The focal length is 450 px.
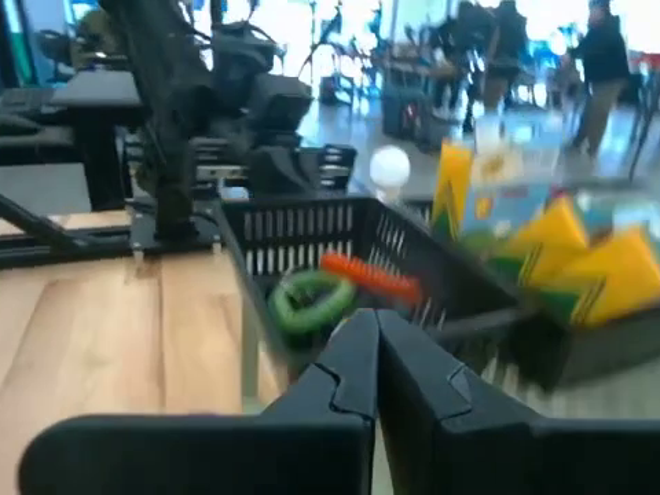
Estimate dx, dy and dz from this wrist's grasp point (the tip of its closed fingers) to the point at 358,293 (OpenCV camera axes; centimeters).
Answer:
(0.3, 0.6, 13.0)

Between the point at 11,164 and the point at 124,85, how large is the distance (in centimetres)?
32.5

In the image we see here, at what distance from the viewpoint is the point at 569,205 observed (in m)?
0.191

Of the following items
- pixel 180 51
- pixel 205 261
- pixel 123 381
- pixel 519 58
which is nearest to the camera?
pixel 123 381

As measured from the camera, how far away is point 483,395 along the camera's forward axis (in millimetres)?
63

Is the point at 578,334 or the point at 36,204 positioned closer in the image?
the point at 578,334

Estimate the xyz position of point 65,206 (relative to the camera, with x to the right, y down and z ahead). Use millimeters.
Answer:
(-612, -94, 1038)

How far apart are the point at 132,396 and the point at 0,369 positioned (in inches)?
5.42

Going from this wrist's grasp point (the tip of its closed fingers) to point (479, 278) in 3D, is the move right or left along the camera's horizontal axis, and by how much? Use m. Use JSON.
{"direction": "right", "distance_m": 0.058}

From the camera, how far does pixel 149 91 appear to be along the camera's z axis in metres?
0.561

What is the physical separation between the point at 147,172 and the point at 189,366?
30.2 centimetres

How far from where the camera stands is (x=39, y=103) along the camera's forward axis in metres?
1.195

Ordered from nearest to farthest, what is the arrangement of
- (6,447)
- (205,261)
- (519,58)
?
1. (6,447)
2. (205,261)
3. (519,58)

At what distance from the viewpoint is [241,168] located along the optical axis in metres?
0.420

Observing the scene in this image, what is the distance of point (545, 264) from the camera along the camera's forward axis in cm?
20.2

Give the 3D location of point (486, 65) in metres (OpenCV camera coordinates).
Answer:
(1.502, -1.749, 4.238)

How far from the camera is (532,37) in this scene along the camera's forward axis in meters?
4.026

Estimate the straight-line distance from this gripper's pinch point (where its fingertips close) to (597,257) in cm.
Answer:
11.7

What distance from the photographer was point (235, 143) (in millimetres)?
435

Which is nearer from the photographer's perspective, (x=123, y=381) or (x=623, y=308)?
(x=623, y=308)

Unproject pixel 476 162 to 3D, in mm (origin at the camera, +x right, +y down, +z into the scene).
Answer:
(89, -51, 269)

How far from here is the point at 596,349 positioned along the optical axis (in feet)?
0.631

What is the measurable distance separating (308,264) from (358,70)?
15.973ft

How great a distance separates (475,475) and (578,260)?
0.165m

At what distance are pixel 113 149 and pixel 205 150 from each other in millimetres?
739

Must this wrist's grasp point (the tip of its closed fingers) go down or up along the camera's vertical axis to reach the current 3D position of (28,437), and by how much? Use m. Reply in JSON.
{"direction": "down", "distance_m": 0.133}

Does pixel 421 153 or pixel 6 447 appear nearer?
pixel 6 447
